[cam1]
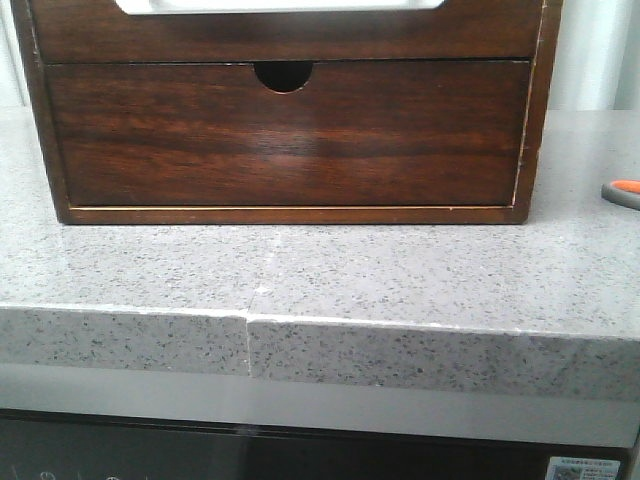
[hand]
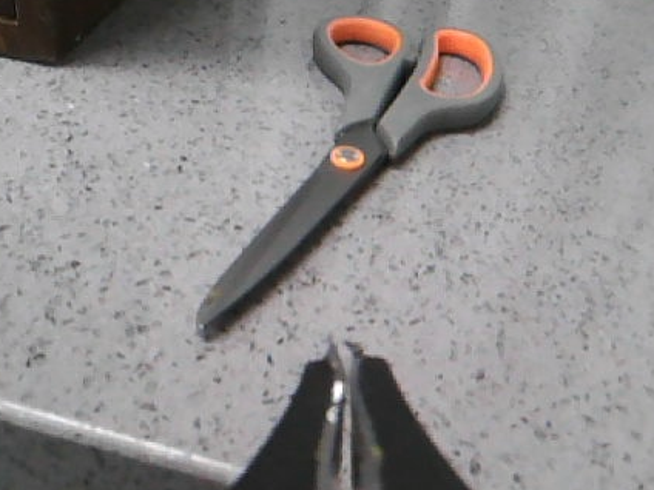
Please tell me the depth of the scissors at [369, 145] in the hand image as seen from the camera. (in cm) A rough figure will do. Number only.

25

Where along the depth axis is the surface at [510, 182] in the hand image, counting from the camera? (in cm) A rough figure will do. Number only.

26

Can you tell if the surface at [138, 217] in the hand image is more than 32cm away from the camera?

no

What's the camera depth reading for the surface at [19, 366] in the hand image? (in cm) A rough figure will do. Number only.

17

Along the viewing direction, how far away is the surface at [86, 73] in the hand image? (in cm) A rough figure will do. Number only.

27

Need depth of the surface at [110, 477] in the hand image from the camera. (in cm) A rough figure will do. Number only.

16

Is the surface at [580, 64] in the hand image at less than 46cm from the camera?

yes

